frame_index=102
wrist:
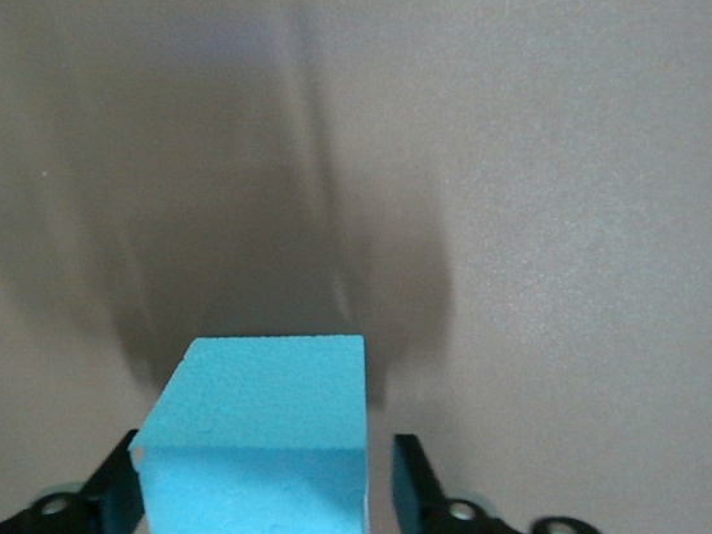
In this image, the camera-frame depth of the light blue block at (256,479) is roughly 4.6 in.
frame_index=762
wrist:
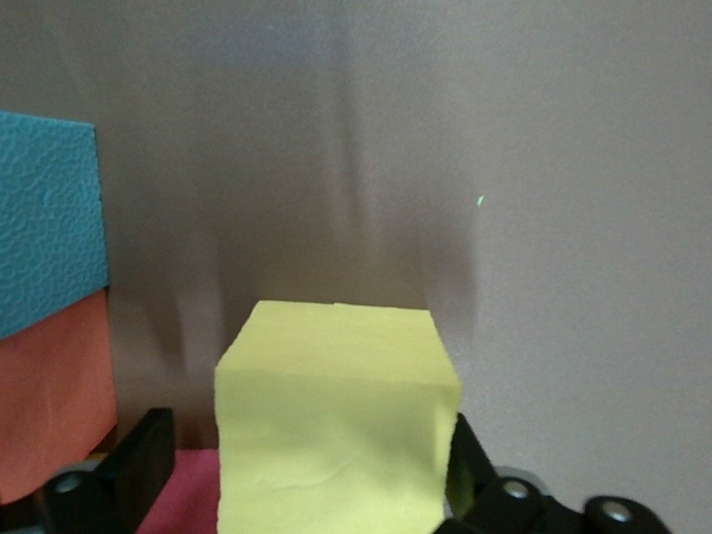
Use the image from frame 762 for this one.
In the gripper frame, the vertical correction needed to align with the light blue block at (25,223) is 3.0 in up.
